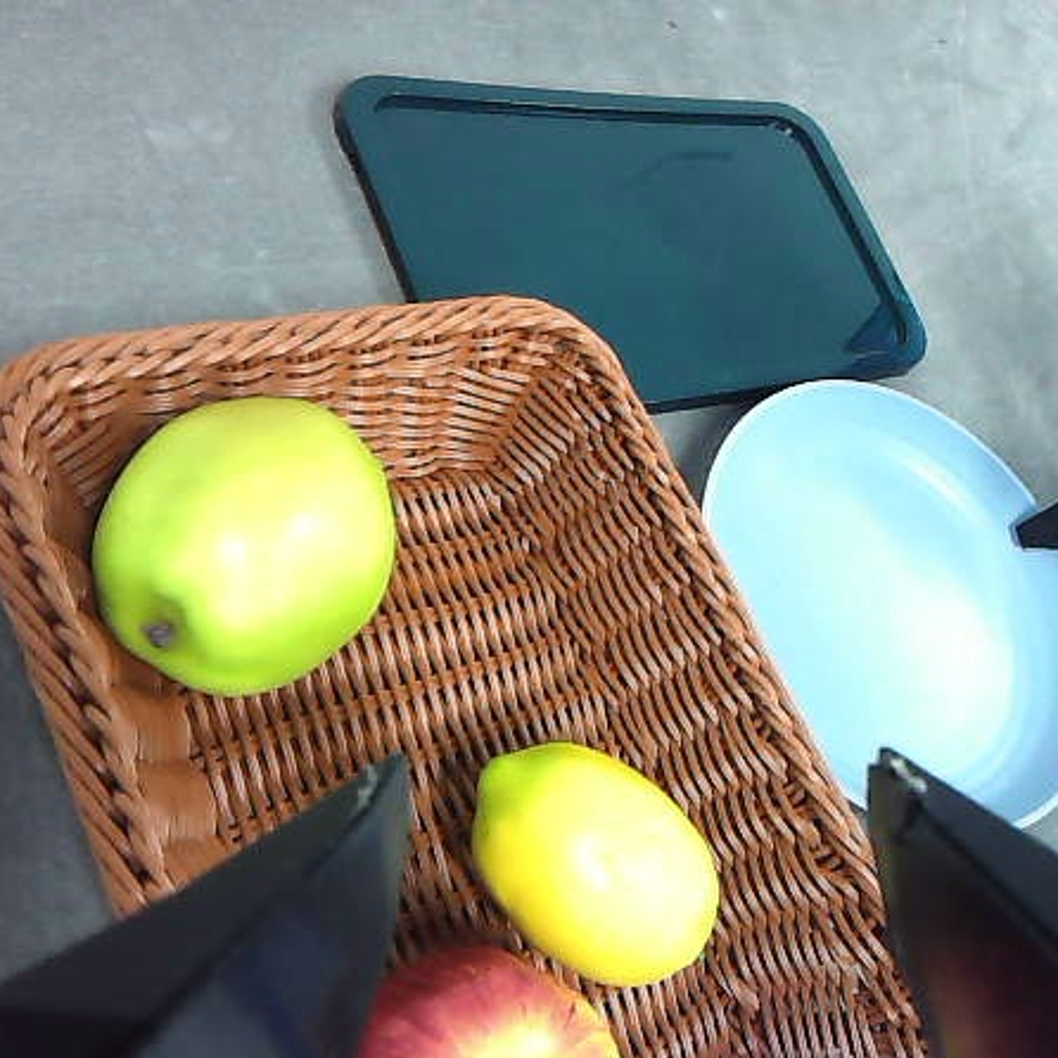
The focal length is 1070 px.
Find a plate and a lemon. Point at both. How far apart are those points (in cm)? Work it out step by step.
Plate: at (888, 594), depth: about 47.5 cm
Lemon: at (594, 857), depth: about 28.5 cm
Offset across the image: about 13.8 cm
Depth offset = 47.5 - 28.5 = 19.0 cm
Straight-line distance = sqrt(offset across the image^2 + depth offset^2) = sqrt(13.8^2 + 19.0^2) = 23.5 cm
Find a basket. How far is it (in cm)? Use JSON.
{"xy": [577, 523], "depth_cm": 37.6}
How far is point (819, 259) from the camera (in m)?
0.55
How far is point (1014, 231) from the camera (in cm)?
65.4
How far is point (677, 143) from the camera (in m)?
0.53
